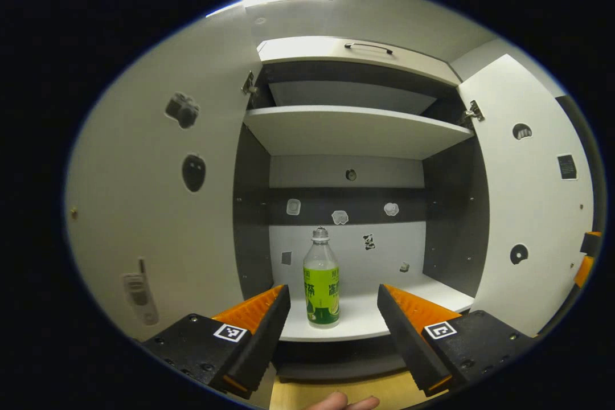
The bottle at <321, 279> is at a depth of 26.7 cm.
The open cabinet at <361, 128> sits 33.2 cm from the camera.
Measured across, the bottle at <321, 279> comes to 5.7 cm.
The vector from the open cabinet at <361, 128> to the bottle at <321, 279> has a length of 32.6 cm.
